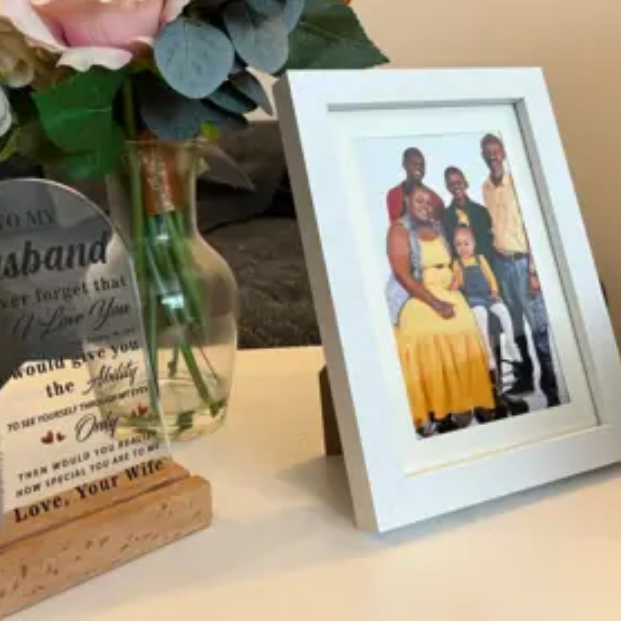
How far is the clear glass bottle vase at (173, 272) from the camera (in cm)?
73.8
